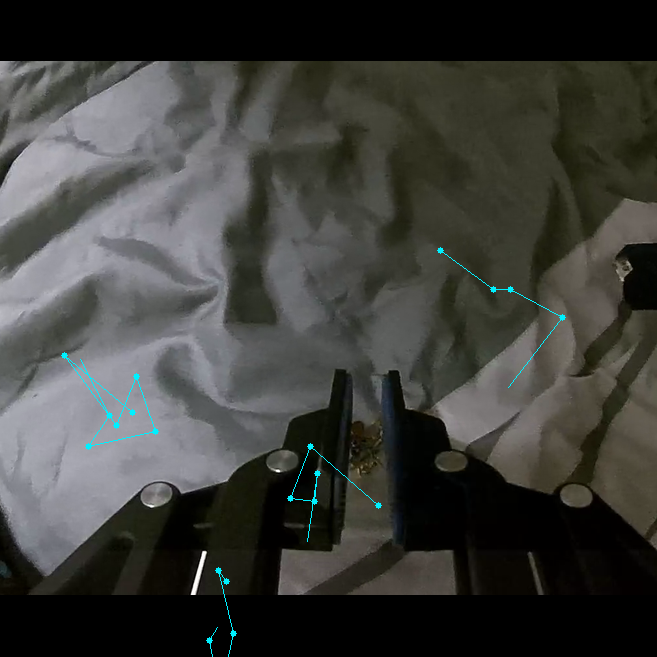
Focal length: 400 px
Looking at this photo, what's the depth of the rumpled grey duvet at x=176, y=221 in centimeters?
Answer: 16.4 cm.
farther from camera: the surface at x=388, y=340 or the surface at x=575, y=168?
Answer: The surface at x=575, y=168.
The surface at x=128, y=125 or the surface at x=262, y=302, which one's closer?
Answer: The surface at x=262, y=302.
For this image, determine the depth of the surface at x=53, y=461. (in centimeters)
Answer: 13.1 cm.
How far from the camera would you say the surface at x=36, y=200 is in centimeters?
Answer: 16.5 cm.
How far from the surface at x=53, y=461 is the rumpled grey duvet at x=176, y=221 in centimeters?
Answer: 11.7 cm.
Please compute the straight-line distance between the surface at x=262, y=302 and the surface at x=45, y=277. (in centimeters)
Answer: 11.6 cm.
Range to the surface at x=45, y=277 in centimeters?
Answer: 16.4 cm.
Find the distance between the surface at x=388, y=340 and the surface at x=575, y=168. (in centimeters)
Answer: 17.2 cm.
